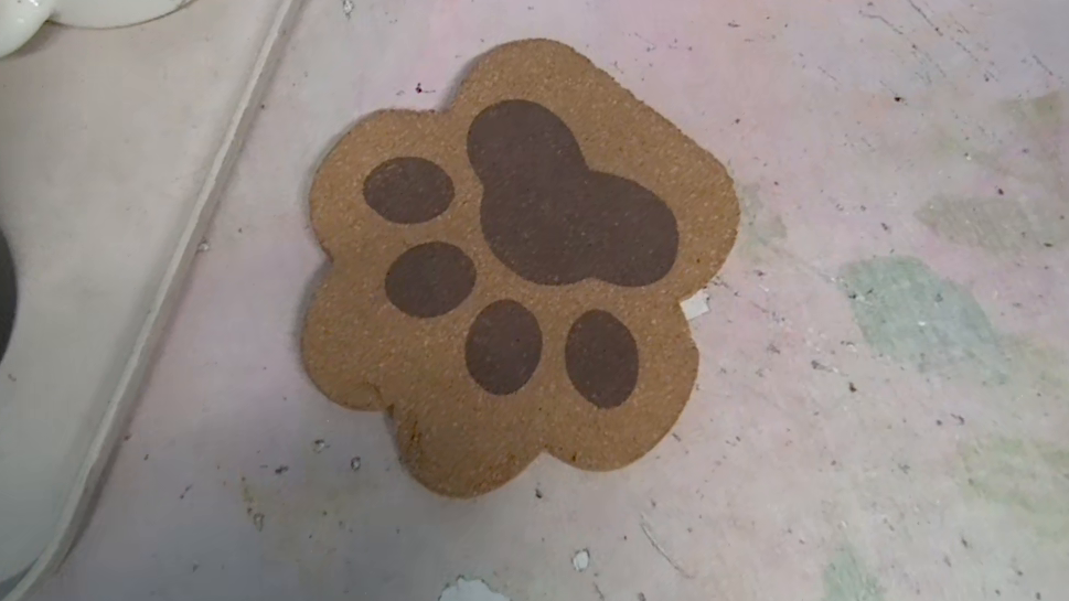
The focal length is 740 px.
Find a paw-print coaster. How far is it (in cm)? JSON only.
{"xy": [522, 221], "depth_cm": 21.2}
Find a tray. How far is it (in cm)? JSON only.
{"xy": [87, 133], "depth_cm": 21.5}
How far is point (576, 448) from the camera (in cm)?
19.3
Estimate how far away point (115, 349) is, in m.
0.200
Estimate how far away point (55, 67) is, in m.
0.219
